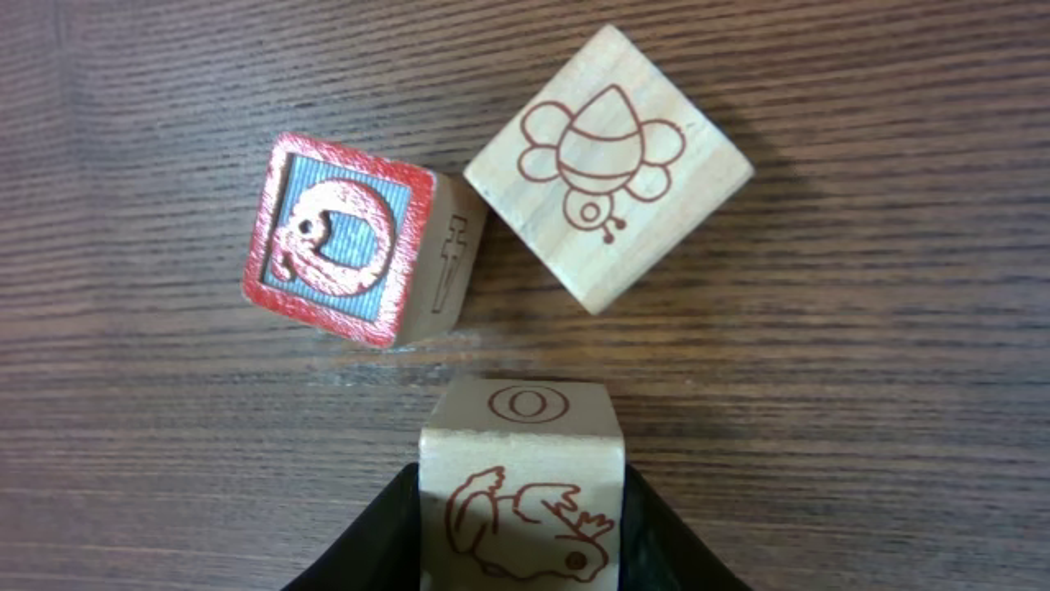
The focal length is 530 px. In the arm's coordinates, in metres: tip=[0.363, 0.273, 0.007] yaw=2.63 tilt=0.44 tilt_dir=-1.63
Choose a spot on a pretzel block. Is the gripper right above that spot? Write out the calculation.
Pretzel block: pixel (369, 224)
Going straight down, the gripper lands at: (518, 489)
Gap right in the image ≈ -0.021 m
Gap up in the image ≈ 0.046 m
Image right, in the arm's axes = (cos(yaw), sin(yaw)) = (cos(2.63), sin(2.63)) = (-0.872, 0.490)
Image up, in the arm's axes = (-sin(yaw), cos(yaw)) = (-0.490, -0.872)
Move = gap right × image right + gap up × image up = -0.021 × (-0.872, 0.490) + 0.046 × (-0.490, -0.872) = (-0.004, -0.050) m
Target = tip + move = (0.363, 0.273) + (-0.004, -0.050) = (0.359, 0.223) m
Distance to move = √((-0.004)² + (-0.050)²) = 0.050 m
Lined up (within 0.02 m)? 0.050 ≥ 0.02, so no
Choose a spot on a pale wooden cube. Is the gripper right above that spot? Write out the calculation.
Pale wooden cube: pixel (611, 166)
Going straight down, the gripper lands at: (518, 489)
Gap right in the image ≈ 0.016 m
Gap up in the image ≈ 0.054 m
Image right, in the arm's axes = (cos(yaw), sin(yaw)) = (cos(2.63), sin(2.63)) = (-0.872, 0.490)
Image up, in the arm's axes = (-sin(yaw), cos(yaw)) = (-0.490, -0.872)
Move = gap right × image right + gap up × image up = 0.016 × (-0.872, 0.490) + 0.054 × (-0.490, -0.872) = (-0.040, -0.039) m
Target = tip + move = (0.363, 0.273) + (-0.040, -0.039) = (0.323, 0.234) m
Distance to move = √((-0.040)² + (-0.039)²) = 0.056 m
Lined up (within 0.02 m)? 0.056 ≥ 0.02, so no
